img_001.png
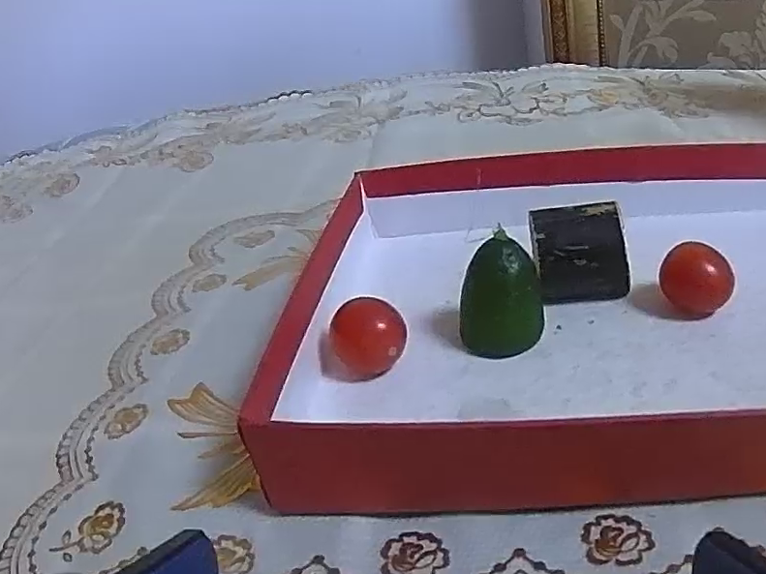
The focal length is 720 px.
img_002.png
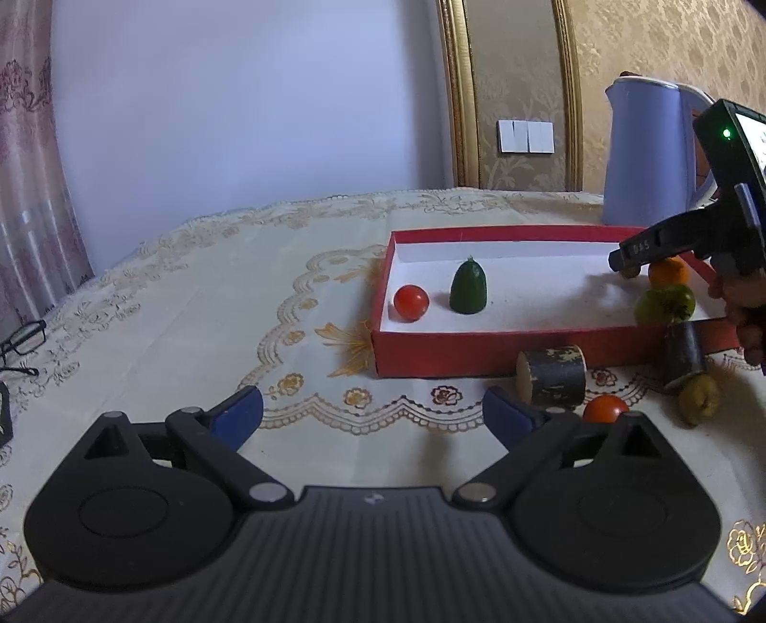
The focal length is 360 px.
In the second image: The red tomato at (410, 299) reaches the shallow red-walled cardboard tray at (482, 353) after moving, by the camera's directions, 36 mm right, 32 mm down and 64 mm back.
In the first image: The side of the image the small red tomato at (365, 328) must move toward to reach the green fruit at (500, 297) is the right.
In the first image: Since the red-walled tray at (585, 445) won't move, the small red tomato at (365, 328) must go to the right in the image to meet it.
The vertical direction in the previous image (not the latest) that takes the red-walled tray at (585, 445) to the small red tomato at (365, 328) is up.
